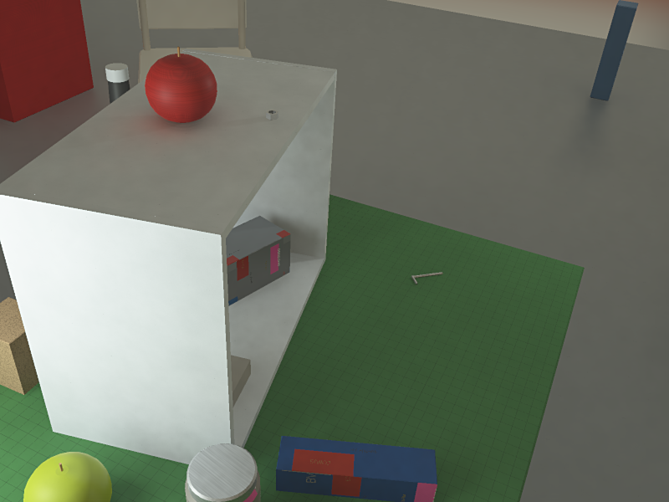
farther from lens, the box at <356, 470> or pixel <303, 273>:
pixel <303, 273>
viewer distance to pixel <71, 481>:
0.64 m
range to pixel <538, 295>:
1.05 m
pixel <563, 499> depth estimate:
1.58 m
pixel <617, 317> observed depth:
2.16 m
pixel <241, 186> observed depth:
0.63 m
